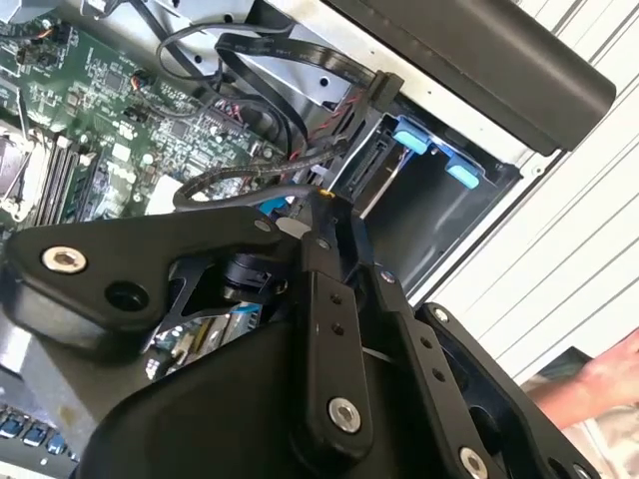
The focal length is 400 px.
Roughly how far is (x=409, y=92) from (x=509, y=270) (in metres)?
0.294

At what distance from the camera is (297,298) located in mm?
96

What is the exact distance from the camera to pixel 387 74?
0.148 metres

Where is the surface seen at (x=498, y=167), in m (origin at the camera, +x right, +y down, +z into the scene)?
(0.086, -0.034, 0.187)

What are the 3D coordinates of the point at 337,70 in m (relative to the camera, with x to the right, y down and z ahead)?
(0.007, -0.061, 0.144)

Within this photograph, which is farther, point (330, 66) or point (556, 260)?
point (556, 260)

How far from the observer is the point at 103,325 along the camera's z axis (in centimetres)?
6.4

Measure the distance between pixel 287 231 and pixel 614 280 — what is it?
1.355ft

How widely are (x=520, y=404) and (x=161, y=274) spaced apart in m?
0.086

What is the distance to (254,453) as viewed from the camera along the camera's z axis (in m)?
0.061

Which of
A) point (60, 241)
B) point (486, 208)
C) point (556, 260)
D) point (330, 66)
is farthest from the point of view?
point (556, 260)

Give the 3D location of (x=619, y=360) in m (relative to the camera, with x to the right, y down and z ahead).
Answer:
(0.447, 0.183, 0.580)

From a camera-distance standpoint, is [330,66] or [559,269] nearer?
[330,66]

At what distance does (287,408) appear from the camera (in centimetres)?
7.0

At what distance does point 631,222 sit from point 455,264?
26.8 cm

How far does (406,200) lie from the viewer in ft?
0.933

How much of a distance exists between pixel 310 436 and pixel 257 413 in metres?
0.011

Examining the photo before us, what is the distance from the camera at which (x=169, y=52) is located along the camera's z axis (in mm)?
306

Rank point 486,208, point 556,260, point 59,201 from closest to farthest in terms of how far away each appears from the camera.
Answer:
point 486,208, point 59,201, point 556,260

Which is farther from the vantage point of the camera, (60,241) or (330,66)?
(330,66)

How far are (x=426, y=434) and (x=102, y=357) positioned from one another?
59 mm

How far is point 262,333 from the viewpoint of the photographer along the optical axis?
0.276 ft

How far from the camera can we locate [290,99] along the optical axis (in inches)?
12.53
